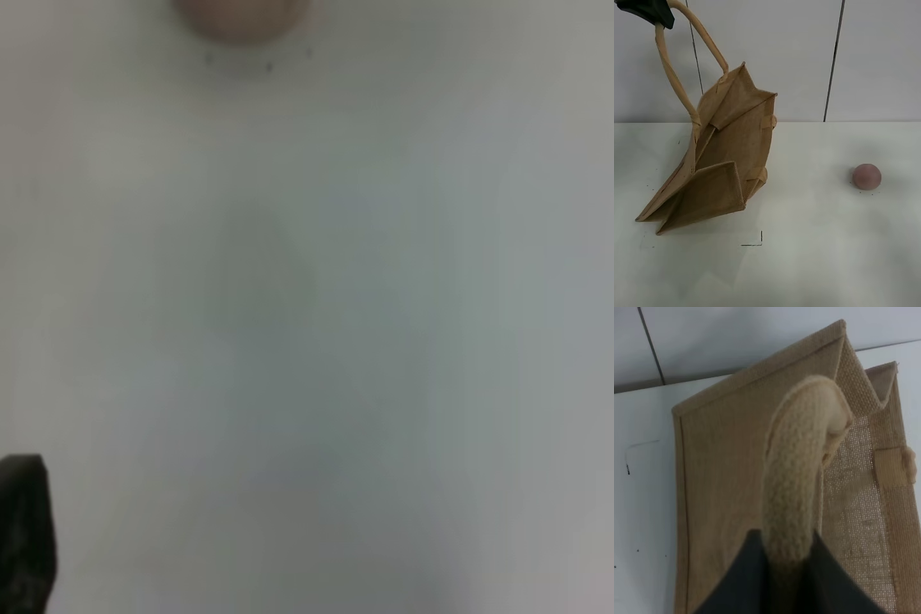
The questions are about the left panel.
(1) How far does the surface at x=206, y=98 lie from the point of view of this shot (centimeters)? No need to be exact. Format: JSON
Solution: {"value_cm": 35}
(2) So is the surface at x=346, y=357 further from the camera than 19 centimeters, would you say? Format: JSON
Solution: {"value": true}
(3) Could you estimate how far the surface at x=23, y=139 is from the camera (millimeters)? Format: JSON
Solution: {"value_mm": 352}
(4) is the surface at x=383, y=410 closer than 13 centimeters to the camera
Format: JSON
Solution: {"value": false}
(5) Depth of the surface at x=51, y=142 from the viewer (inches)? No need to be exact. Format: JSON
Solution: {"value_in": 14}
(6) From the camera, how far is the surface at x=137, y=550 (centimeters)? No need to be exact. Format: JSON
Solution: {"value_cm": 32}
